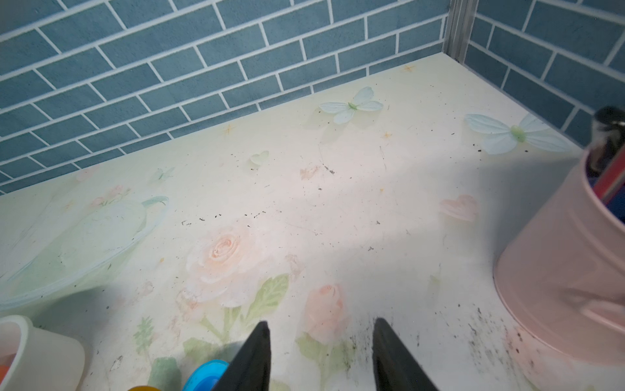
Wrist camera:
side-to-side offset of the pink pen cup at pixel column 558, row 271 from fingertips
Looks like 14.3 centimetres right.
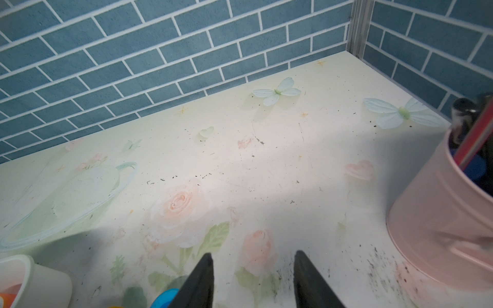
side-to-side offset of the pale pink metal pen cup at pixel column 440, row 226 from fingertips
Looks like 14.4 centimetres right.
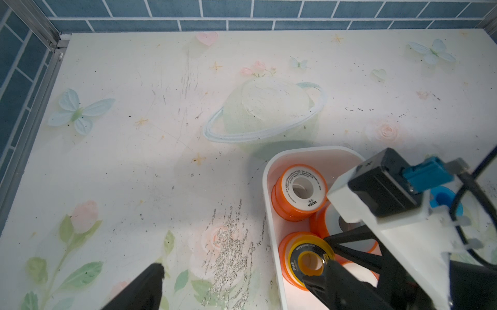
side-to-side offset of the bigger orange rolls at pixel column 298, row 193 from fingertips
Looks like 8.7 centimetres right.
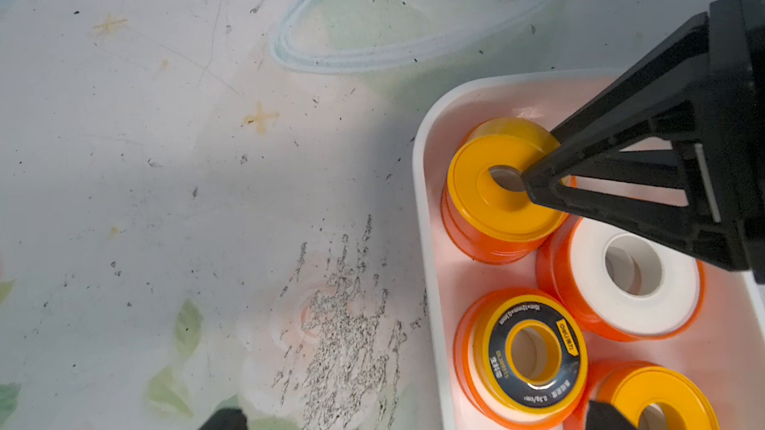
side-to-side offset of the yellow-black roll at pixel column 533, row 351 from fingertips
Looks like 6.5 centimetres right.
